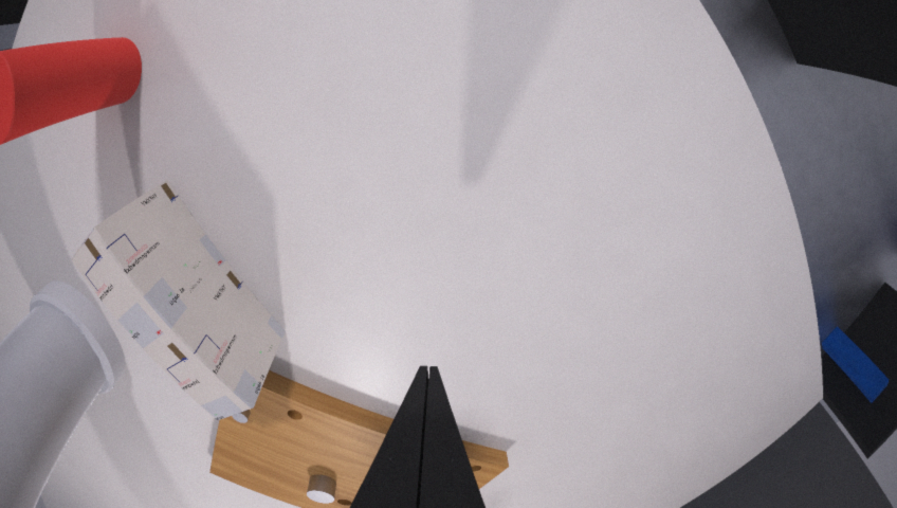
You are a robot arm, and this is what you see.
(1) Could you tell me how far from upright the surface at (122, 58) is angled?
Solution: 0°
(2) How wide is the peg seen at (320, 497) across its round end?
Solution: 2.0 centimetres
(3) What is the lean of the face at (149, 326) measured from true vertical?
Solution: 90°
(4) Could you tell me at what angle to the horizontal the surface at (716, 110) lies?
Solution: 0°
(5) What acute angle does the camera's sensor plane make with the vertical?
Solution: 62°
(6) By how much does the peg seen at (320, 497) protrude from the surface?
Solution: 1.4 centimetres
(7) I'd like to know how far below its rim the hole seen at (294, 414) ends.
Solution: 0.4 centimetres
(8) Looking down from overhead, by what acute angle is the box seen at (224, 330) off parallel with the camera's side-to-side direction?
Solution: 62°
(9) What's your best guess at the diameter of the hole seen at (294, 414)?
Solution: 0.9 centimetres
